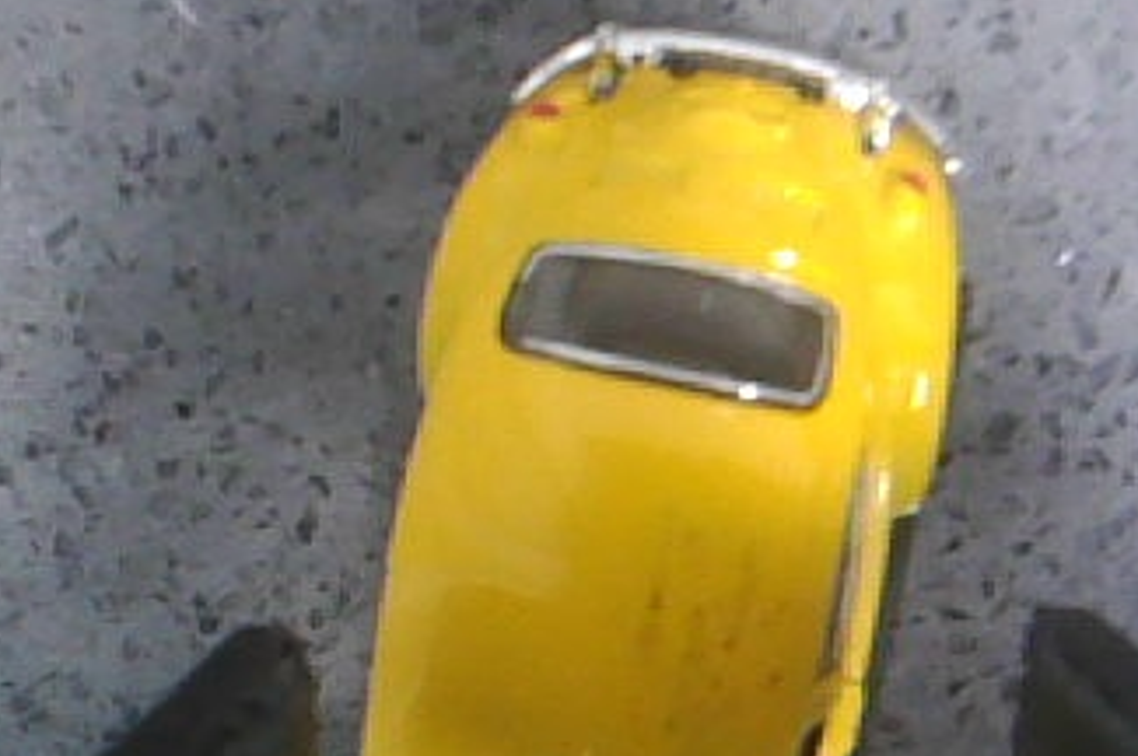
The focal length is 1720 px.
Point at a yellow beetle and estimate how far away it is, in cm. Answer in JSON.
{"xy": [688, 334], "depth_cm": 13.3}
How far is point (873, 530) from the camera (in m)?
0.140
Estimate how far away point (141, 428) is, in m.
0.172
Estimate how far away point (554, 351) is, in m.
0.135
